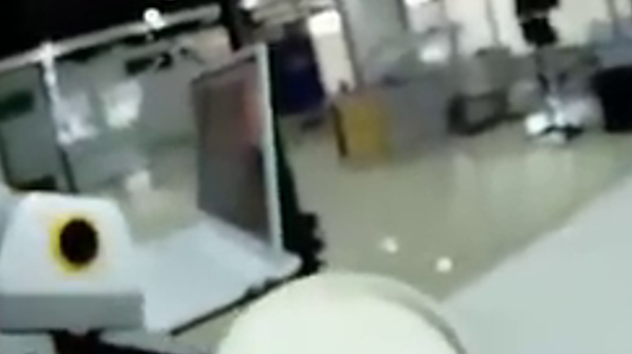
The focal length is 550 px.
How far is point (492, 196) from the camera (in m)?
3.794
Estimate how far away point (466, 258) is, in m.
2.923
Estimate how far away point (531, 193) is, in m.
3.575
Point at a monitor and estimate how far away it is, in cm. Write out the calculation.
Location: (237, 170)
Opposite edges: (229, 59), (240, 231)
Span in the image = √((240 - 229)² + (231 - 59)²) = 172 px
True span ≈ 22.0 cm
Depth = focal length × true span / span in the image = 550 × 22.0 / 172 = 70.3 cm
